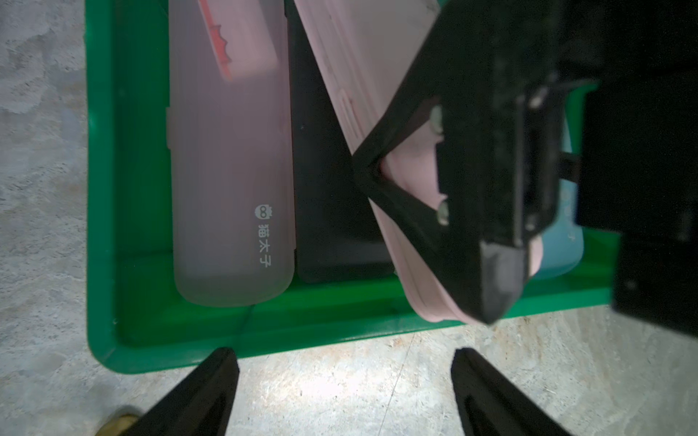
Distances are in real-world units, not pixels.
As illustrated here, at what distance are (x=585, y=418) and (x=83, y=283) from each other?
429mm

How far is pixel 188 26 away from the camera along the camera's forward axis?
16.0cm

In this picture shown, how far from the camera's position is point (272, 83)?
0.550 feet

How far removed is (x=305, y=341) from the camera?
0.125 meters

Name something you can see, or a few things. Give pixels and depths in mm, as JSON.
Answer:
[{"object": "frosted pink case", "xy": [230, 170], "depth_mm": 159}, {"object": "green storage box", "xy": [264, 340], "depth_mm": 122}, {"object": "black case", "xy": [328, 207], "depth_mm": 165}]

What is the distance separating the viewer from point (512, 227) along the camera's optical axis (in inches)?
2.13

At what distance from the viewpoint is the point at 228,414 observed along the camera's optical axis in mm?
90

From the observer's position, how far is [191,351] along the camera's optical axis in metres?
0.115

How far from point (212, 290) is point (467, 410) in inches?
5.69

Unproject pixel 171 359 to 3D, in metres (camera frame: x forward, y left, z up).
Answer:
(0.113, 0.081, -0.061)

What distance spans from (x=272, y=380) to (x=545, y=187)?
197mm

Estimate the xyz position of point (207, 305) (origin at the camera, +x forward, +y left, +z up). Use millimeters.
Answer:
(152, 86, -50)

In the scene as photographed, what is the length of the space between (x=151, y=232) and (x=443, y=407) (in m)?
0.246

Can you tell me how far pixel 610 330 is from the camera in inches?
9.55

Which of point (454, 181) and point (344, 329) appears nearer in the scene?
point (454, 181)

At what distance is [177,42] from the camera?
0.518ft

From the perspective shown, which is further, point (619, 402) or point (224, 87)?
point (619, 402)

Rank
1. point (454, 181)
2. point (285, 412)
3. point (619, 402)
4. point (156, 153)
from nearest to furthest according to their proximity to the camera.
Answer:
point (454, 181) < point (156, 153) < point (285, 412) < point (619, 402)
